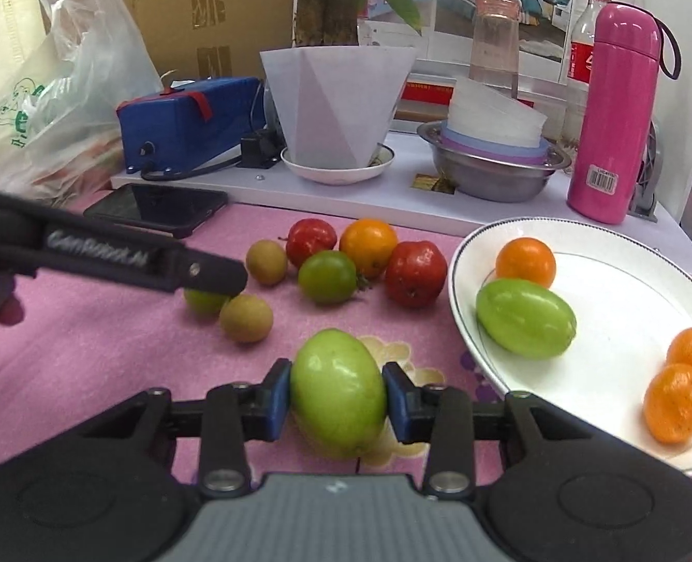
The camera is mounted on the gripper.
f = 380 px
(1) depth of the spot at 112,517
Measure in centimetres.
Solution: Around 4.0 cm.
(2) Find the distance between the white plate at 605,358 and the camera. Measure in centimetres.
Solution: 17.8 cm or so.
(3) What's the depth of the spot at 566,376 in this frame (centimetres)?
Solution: 17.0 cm from the camera.
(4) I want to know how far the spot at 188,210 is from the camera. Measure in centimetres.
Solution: Close to 30.8 cm.
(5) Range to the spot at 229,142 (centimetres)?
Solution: Close to 43.0 cm.
